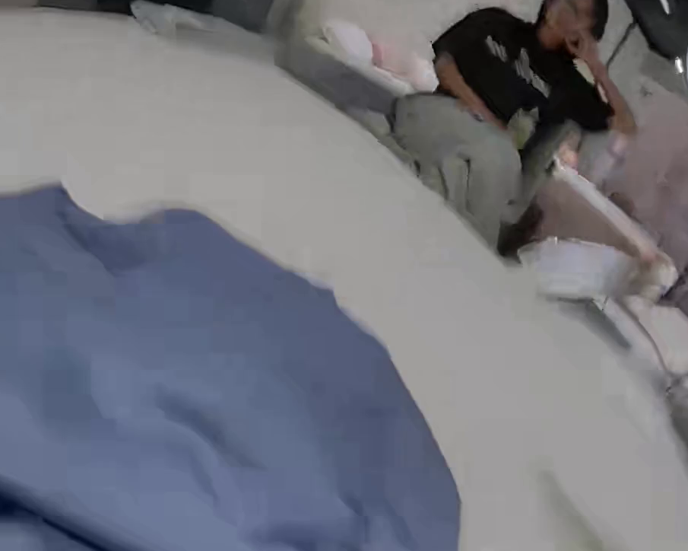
Of the point at (x=258, y=339) and the point at (x=321, y=33), which is a longer way from the camera? the point at (x=321, y=33)
Depth reading at the point at (x=386, y=4)? No need to be exact. Say it as you would aloud. two hundred eighty-one centimetres
how far is the point at (x=607, y=81) from the point at (x=629, y=194) in real life
No need to be exact. Say it as you would aloud. four hundred eighty-seven centimetres
